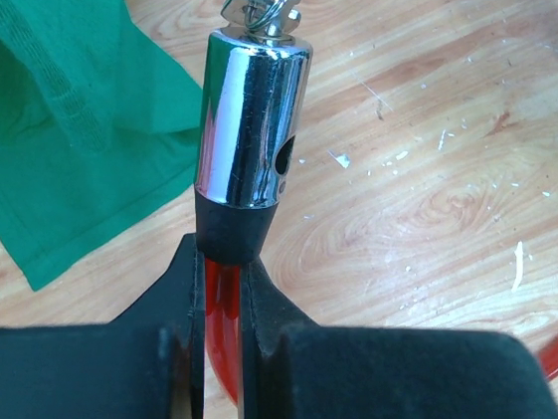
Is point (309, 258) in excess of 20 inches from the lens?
No.
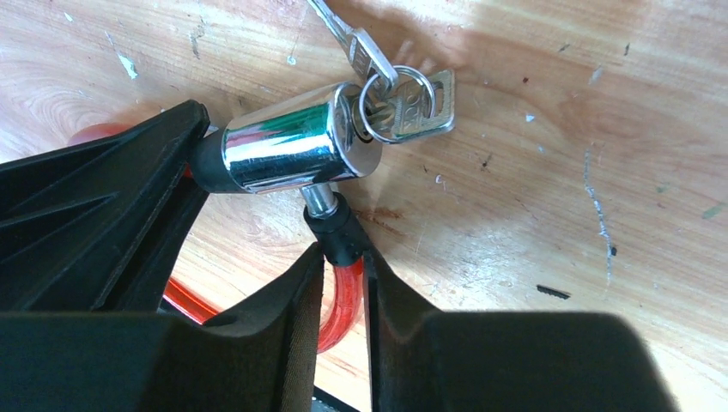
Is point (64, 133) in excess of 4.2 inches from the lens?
Yes.
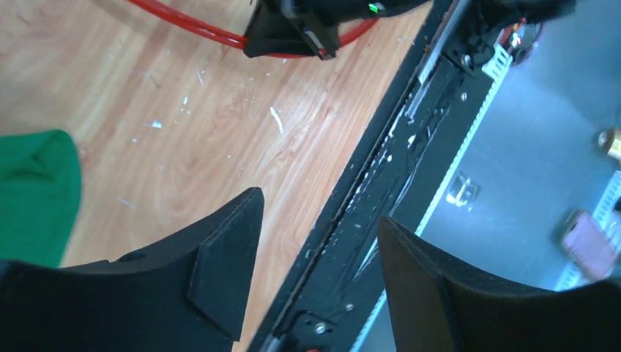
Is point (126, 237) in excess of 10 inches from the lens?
Yes.
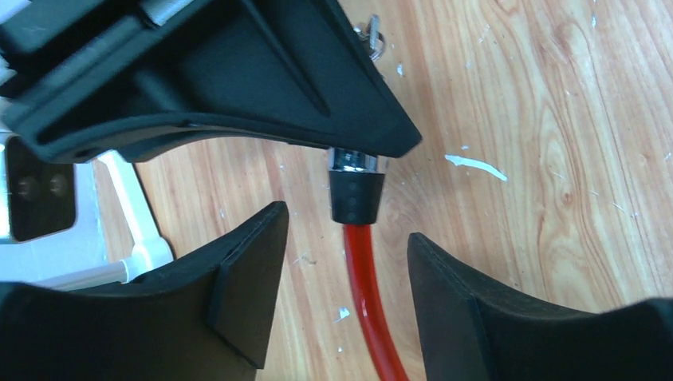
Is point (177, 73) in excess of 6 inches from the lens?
No.
